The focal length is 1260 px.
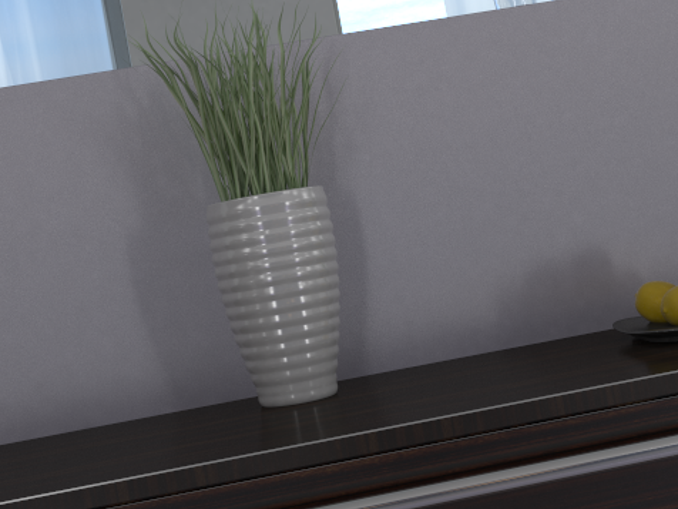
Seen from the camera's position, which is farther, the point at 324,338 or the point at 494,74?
the point at 494,74

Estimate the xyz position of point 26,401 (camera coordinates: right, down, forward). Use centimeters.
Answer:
(-39, 19, 159)

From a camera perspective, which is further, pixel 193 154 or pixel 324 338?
pixel 193 154

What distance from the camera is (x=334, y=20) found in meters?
4.57

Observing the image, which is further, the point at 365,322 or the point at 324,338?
the point at 365,322

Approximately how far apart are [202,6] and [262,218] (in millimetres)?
3196

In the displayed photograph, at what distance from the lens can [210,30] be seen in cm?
450

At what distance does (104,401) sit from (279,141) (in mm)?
416

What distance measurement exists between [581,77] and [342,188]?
359 mm

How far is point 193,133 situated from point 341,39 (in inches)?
10.6

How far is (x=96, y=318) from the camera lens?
1.60m

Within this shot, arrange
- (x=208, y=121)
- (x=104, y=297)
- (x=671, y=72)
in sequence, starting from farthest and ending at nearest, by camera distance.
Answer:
(x=671, y=72)
(x=104, y=297)
(x=208, y=121)

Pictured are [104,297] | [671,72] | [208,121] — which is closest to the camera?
[208,121]

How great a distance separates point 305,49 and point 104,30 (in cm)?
303

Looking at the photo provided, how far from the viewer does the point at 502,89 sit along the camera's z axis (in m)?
1.69

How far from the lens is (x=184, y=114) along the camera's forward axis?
1.62 m

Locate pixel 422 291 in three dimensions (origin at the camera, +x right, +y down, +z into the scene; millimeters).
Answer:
(109, 48, 1666)

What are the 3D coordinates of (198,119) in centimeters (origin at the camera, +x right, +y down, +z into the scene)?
(-18, -18, 163)

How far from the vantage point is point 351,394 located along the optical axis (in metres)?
1.48

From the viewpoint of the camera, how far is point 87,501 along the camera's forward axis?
1136mm

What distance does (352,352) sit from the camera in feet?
5.42

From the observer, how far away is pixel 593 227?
67.0 inches

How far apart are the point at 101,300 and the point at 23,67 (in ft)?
10.2
